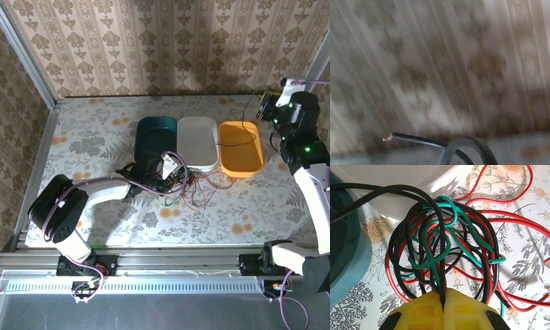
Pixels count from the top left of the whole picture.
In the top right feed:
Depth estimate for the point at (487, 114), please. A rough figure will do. Maybe 61 cm.
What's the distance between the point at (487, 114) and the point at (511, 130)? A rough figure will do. About 6 cm, straight-line.
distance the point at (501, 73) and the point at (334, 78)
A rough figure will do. I'd say 30 cm.
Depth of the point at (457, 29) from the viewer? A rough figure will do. 51 cm from the camera.
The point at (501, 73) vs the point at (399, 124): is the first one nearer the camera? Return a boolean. True
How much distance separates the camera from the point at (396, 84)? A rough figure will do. Estimated at 60 cm.
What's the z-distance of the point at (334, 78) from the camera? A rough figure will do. About 62 cm from the camera.
